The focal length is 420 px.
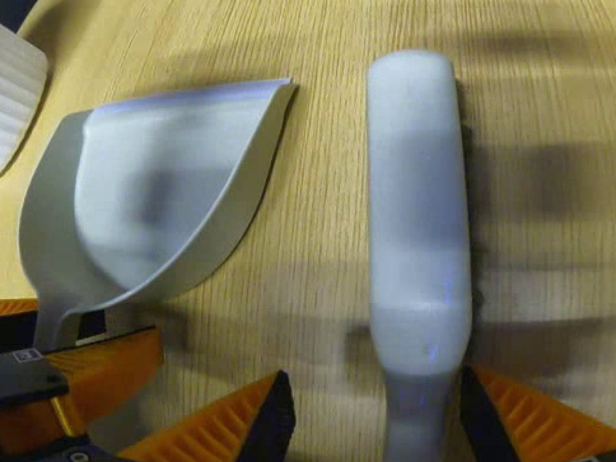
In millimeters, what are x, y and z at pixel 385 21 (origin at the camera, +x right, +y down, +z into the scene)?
(38, -125, 185)

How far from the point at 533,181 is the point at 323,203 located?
0.306 feet

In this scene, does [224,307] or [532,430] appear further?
[224,307]

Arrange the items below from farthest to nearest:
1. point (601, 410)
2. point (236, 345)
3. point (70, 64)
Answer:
point (70, 64) > point (236, 345) > point (601, 410)

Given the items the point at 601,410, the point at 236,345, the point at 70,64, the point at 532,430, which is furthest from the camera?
the point at 70,64

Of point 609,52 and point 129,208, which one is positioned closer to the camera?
point 609,52

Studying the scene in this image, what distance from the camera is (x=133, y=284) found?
218 millimetres

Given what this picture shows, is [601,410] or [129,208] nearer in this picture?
[601,410]

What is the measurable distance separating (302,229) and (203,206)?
0.191 ft

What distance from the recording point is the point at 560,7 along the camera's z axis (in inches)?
5.85

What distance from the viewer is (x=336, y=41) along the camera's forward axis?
194mm

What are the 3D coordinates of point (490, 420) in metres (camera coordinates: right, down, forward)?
(0.053, 0.067, 0.103)

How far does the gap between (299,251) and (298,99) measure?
87 mm

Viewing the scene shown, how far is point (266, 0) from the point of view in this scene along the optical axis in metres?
0.22

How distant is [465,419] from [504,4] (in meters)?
0.22

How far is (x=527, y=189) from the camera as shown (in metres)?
0.15

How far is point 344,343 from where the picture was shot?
0.564 ft

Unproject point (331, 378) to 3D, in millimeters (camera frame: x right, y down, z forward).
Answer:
(9, 75, 171)

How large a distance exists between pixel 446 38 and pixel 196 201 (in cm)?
15.9

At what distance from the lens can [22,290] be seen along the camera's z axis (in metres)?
0.27

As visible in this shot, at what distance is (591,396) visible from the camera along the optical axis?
0.13 meters

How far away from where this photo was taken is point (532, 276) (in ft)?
0.47

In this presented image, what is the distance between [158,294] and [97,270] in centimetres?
6.8
